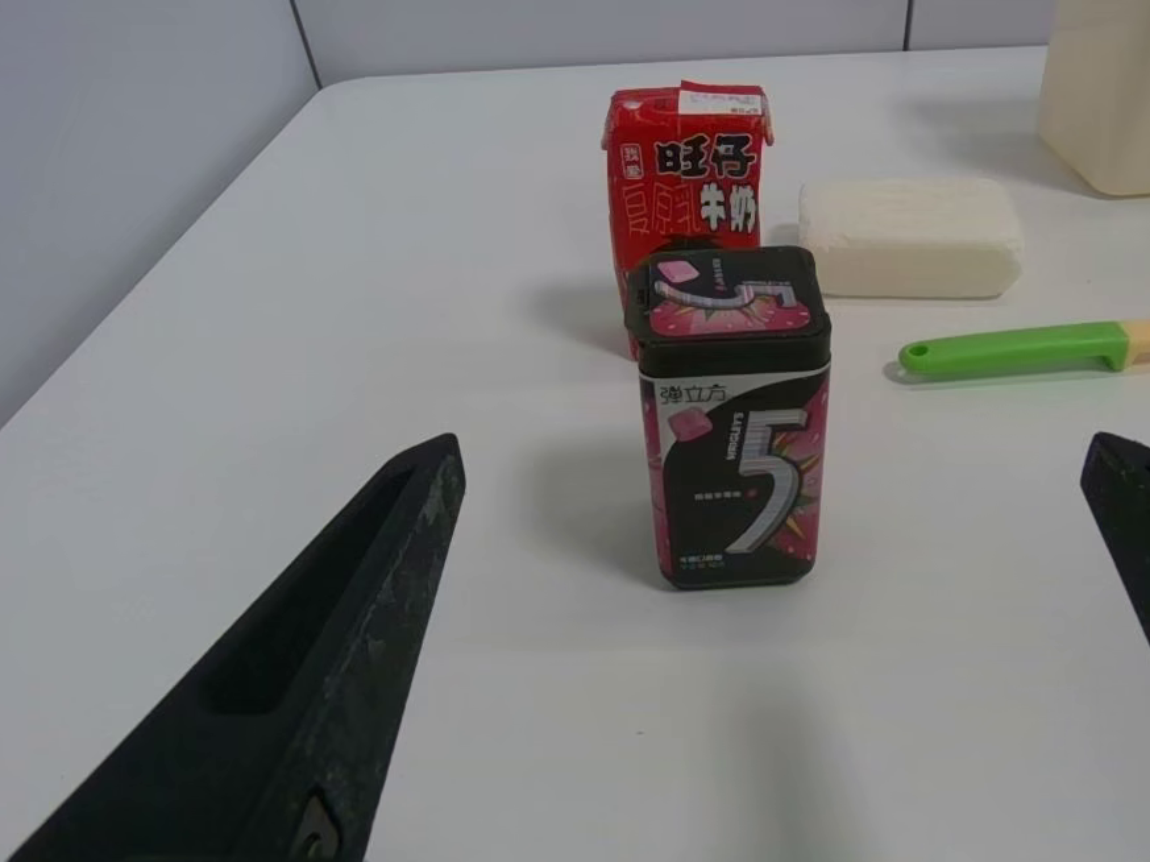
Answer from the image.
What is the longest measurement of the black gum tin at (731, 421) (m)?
0.083
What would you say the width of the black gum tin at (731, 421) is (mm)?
39
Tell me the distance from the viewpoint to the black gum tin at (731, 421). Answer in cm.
18.3
